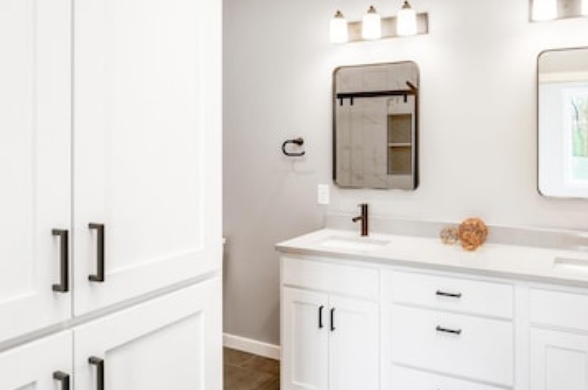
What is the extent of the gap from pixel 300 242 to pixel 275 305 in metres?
0.78

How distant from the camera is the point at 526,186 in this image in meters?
2.47

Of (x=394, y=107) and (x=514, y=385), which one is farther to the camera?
(x=394, y=107)

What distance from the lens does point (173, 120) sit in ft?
4.17

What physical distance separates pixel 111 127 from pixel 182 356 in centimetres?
64

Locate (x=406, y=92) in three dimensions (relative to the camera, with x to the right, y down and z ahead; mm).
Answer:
(688, -625, 2820)

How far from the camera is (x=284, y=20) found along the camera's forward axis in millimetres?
3243

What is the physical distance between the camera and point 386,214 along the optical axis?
116 inches

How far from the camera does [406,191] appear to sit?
9.40 ft

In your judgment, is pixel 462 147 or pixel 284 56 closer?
pixel 462 147

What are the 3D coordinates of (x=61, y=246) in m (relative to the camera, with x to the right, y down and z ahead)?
(-0.45, 0.10, 1.01)

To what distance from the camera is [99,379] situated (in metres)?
1.10

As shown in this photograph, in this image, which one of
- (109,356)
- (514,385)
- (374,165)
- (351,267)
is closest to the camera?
(109,356)

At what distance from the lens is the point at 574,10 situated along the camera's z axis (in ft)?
7.41

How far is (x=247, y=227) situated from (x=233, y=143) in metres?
0.62

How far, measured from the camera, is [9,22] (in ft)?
2.96

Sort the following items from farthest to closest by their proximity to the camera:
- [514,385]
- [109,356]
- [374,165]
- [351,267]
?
[374,165] → [351,267] → [514,385] → [109,356]

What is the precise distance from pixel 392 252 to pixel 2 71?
193 centimetres

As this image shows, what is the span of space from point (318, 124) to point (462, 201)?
3.50 ft

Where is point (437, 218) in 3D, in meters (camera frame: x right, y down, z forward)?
(0.85, 0.13, 2.77)

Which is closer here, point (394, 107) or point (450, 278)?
point (450, 278)

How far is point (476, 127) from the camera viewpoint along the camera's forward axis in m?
2.60

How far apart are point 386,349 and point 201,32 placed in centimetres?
176
